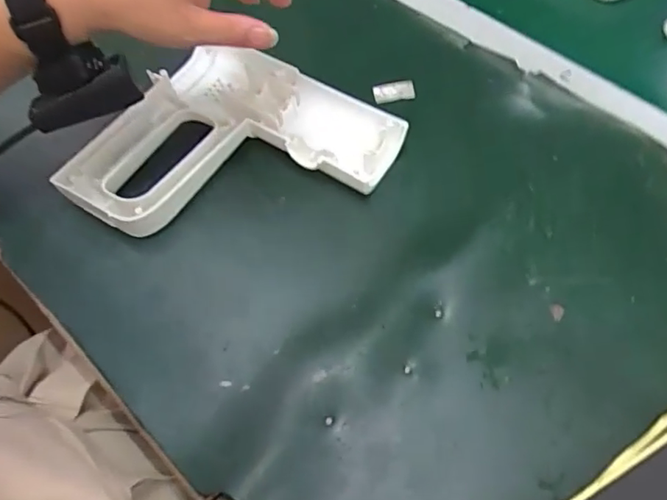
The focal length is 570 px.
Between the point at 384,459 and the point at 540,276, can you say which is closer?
the point at 384,459

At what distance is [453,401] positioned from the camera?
35.7cm

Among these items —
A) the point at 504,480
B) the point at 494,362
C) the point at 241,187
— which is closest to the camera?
the point at 504,480

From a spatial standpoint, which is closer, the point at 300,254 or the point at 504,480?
the point at 504,480

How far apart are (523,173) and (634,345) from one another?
0.147 metres

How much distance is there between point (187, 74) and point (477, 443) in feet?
1.218

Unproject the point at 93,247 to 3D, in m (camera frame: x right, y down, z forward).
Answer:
(-0.176, -0.002, 0.418)

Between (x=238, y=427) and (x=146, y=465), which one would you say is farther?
(x=146, y=465)

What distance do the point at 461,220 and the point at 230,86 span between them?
0.226 metres

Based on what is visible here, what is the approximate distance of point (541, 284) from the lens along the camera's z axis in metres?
0.393

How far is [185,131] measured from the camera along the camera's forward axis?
1.481ft

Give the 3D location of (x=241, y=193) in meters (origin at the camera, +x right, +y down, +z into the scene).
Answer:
(-0.071, -0.044, 0.443)

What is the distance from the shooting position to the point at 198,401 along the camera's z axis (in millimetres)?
370

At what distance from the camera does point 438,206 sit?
1.418 feet

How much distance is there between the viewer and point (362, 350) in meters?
0.375

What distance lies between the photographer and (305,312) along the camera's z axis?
0.390 m

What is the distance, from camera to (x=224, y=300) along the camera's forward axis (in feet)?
1.300

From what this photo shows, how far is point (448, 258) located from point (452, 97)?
0.499 feet

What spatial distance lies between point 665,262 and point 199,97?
38.6cm

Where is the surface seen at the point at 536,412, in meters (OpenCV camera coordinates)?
(0.125, 0.100, 0.350)

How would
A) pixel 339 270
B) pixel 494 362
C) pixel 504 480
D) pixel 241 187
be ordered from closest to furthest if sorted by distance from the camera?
pixel 504 480, pixel 494 362, pixel 339 270, pixel 241 187

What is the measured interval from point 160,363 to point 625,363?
11.95 inches

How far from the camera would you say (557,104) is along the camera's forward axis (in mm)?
459
